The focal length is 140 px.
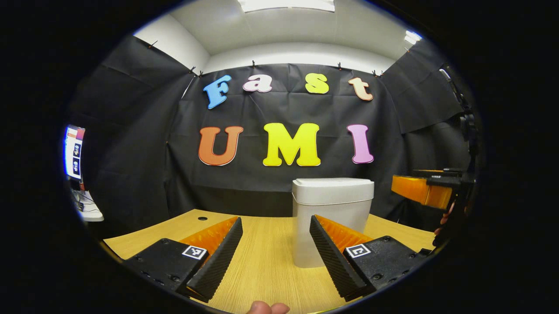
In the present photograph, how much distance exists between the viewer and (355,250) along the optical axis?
0.204ft

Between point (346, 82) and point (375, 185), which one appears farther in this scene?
point (346, 82)

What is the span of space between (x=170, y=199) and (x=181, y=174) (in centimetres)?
21.9

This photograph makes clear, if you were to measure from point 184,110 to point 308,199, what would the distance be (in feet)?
3.380

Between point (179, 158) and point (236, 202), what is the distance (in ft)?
1.581

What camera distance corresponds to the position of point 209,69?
93.1 cm

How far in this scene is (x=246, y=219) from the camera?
65.8cm

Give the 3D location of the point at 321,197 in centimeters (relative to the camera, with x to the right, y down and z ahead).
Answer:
(8.3, 8.0, 24.8)

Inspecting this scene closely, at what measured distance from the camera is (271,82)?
0.894 m

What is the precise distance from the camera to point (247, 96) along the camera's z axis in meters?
0.876

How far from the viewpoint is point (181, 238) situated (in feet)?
1.110

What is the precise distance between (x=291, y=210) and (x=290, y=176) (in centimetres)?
22.5

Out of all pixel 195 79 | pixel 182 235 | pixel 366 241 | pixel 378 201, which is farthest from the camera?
pixel 195 79

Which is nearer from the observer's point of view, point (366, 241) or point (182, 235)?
point (366, 241)

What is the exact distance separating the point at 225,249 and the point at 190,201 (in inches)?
33.82

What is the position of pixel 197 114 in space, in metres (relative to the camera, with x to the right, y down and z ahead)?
(-0.580, -0.372, 0.836)

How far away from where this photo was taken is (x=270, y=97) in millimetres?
874

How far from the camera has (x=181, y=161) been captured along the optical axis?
0.728 m

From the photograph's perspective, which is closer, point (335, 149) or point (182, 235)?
point (182, 235)

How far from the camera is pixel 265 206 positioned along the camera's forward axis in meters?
0.734

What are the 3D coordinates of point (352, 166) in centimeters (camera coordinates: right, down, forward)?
(46.8, 4.7, 78.6)

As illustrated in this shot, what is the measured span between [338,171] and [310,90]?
677 millimetres

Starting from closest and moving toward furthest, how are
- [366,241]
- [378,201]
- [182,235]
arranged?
[366,241] < [182,235] < [378,201]
